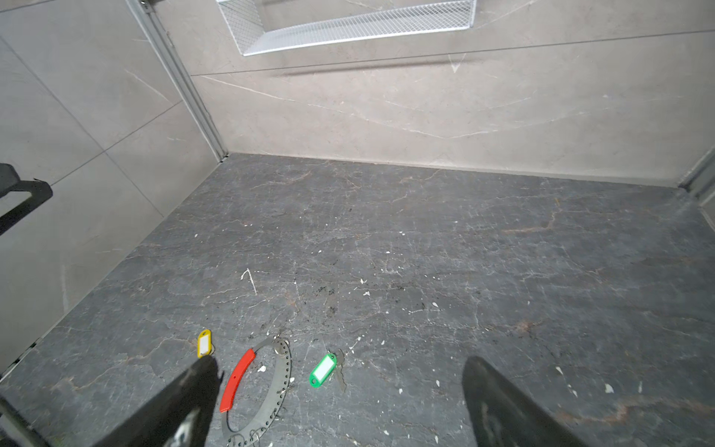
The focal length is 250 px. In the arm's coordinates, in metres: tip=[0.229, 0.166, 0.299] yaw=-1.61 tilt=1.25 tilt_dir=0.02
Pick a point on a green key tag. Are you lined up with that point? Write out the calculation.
Green key tag: pixel (324, 368)
Where the gripper would land if it went straight down: below the picture
Gap right in the picture ~ -0.072 m
Gap up in the picture ~ 0.086 m
Picture right, in the arm's axes = (cos(yaw), sin(yaw)) = (cos(-1.61), sin(-1.61)) = (-0.039, -0.999)
Picture up, in the arm's axes = (-sin(yaw), cos(yaw)) = (0.999, -0.039)
Move = gap right * picture right + gap up * picture up = -0.072 * (-0.039, -0.999) + 0.086 * (0.999, -0.039) = (0.089, 0.069) m
Target = tip + move = (0.229, 0.166) + (0.089, 0.069) = (0.318, 0.235) m
Distance to move = sqrt(0.089**2 + 0.069**2) = 0.113 m
Lined up (within 0.02 m)? 0.113 >= 0.02, so no
